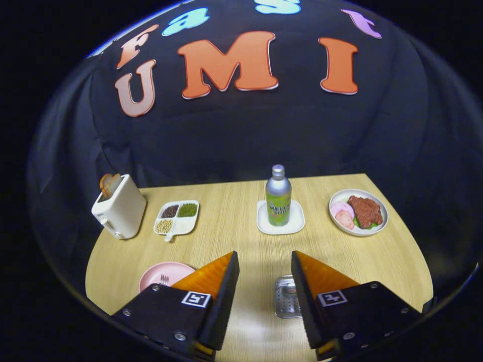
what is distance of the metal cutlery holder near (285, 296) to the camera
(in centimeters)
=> Maybe 26 cm.
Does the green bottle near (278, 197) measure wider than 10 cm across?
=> no
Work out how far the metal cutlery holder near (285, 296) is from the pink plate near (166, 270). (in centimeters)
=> roughly 30 cm
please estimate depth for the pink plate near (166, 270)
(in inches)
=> I'd say 13 in.
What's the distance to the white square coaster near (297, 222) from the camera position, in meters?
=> I'd estimate 0.46 m.
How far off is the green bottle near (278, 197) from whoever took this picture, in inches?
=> Roughly 15 in.
